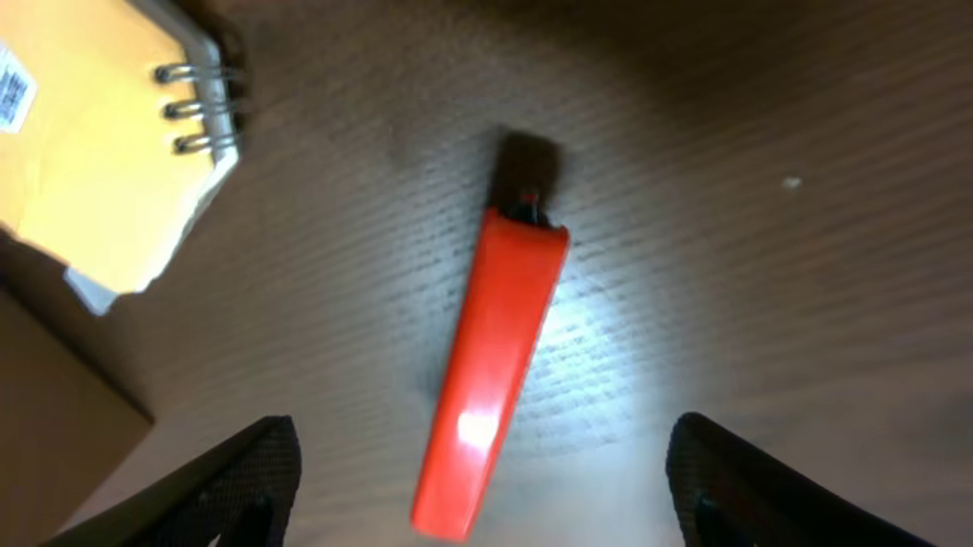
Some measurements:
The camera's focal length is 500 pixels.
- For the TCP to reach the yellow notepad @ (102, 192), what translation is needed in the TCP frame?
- 0.10 meters left, 0.04 meters up, 0.06 meters forward
